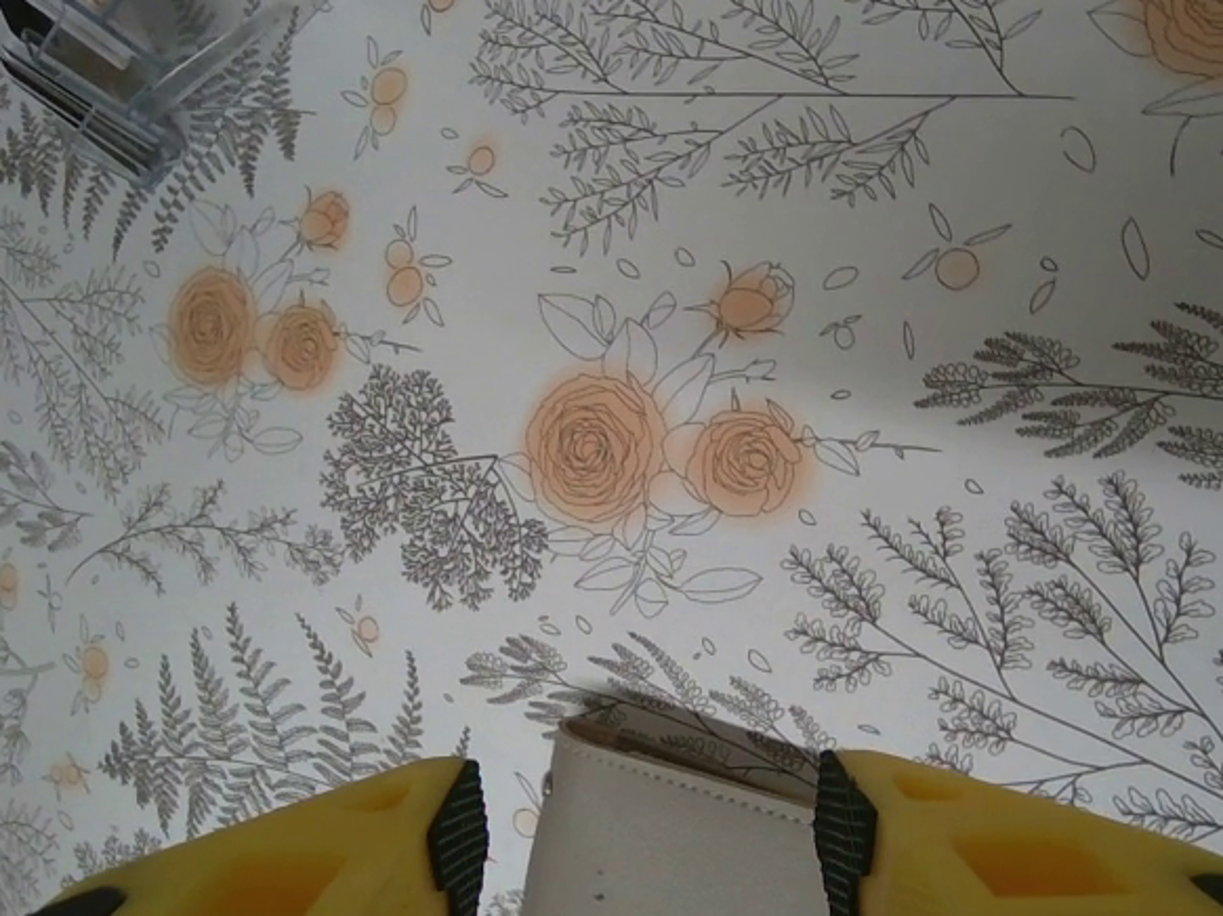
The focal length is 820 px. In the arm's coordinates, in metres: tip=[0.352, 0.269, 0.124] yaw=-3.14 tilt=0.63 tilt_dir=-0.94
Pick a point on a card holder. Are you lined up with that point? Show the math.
Card holder: at (673, 872)
Spot straight below the gripper: (828, 651)
Offset right in the picture ~ -0.034 m
Offset up in the picture ~ -0.052 m
Picture right, in the arm's axes = (cos(yaw), sin(yaw)) = (cos(-3.14), sin(-3.14)) = (-1.000, -0.002)
Picture up, in the arm's axes = (-sin(yaw), cos(yaw)) = (0.002, -1.000)
Move = offset right * picture right + offset up * picture up = -0.034 * (-1.000, -0.002) + (-0.052) * (0.002, -1.000) = (0.034, 0.052) m
Target = tip + move = (0.352, 0.269) + (0.034, 0.052) = (0.386, 0.321) m
Distance to move = sqrt(0.034**2 + 0.052**2) = 0.062 m
Lined up (within 0.02 m)? 0.062 >= 0.02, so no
